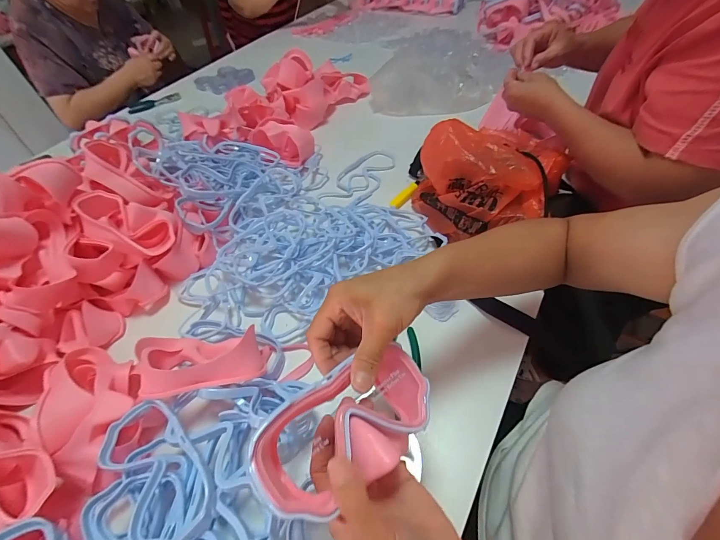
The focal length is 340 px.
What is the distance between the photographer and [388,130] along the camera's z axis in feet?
2.94

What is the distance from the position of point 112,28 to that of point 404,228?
132.2cm

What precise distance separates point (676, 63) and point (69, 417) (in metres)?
0.79

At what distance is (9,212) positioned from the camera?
18.07 inches

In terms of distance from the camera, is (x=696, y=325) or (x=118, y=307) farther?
(x=118, y=307)

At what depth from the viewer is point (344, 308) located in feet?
0.90

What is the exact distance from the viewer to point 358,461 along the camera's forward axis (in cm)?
23.2

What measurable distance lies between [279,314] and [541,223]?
37.1cm

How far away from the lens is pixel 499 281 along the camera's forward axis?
1.089ft

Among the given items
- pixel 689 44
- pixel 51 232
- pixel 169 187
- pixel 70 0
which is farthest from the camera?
pixel 70 0

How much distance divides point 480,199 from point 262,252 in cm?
34.8

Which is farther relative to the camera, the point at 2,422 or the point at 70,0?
the point at 70,0

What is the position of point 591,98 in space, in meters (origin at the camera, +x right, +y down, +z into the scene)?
(0.402, -0.299, 0.583)

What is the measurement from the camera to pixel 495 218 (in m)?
0.50

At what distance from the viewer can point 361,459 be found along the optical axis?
233mm

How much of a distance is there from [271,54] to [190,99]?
361mm

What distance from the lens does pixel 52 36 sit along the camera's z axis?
3.333 feet

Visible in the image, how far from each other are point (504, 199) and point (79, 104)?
1348mm

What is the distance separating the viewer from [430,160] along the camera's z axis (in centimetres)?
54.1

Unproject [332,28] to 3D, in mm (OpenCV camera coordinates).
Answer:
(-109, -953, 1319)

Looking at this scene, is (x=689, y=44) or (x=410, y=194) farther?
(x=410, y=194)

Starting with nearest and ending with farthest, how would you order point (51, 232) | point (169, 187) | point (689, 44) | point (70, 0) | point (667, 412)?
point (667, 412) < point (689, 44) < point (51, 232) < point (169, 187) < point (70, 0)

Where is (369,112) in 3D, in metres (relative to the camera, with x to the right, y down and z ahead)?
(0.025, -0.428, 0.908)
